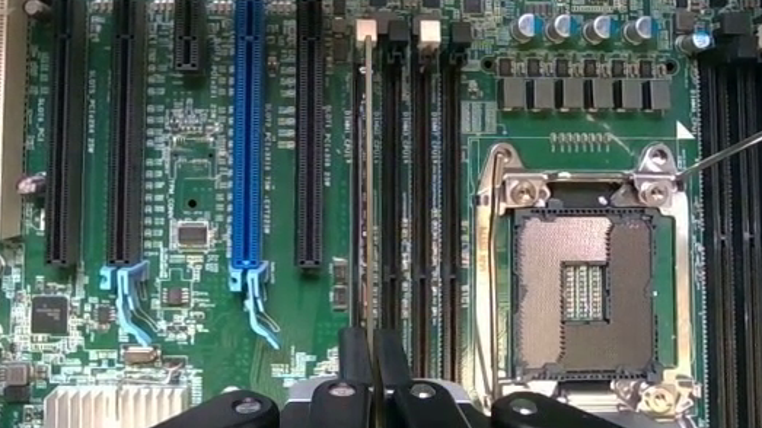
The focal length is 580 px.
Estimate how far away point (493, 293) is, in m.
0.197
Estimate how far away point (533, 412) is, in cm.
9.4
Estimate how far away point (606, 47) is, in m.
0.204
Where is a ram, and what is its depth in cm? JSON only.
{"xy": [366, 200], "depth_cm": 19.2}
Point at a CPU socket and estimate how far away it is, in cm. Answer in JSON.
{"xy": [584, 280], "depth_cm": 19.8}
